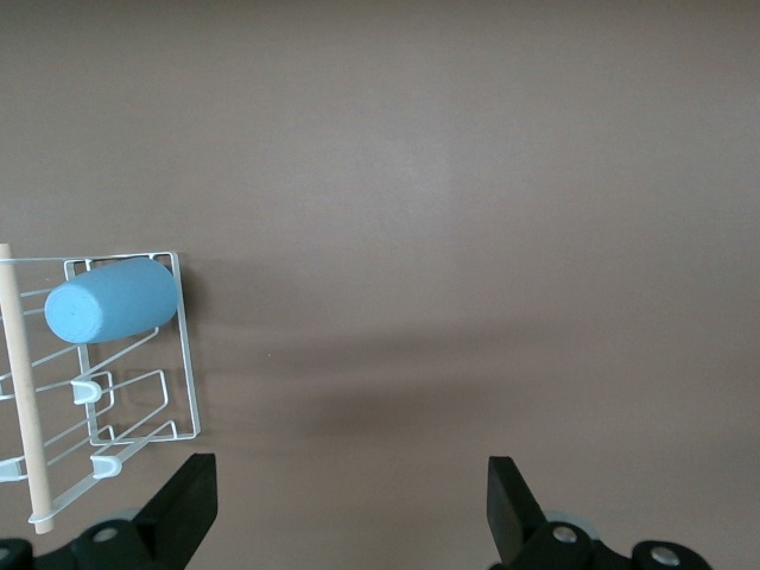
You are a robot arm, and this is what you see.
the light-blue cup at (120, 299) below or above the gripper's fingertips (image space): above
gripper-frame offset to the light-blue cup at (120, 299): 9 inches to the left; 1 inch up; 10 inches forward
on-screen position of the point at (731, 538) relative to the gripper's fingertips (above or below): below
